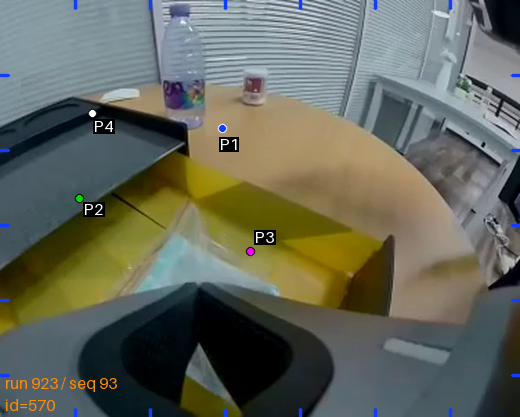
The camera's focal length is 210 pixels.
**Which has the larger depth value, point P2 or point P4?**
point P4

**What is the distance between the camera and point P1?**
13.5 inches

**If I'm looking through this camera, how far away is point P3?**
7.3 inches

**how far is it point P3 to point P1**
9.6 inches

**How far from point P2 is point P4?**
6.2 inches

